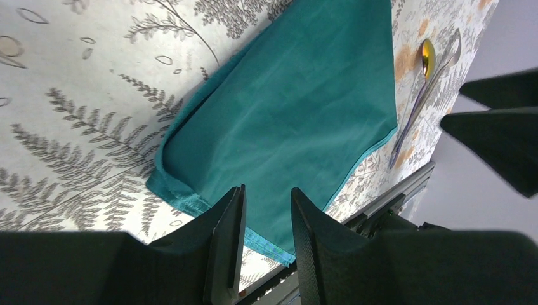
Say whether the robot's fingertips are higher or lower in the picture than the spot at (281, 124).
The robot's fingertips are lower in the picture.
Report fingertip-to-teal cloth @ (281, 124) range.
About 81 mm from the teal cloth.
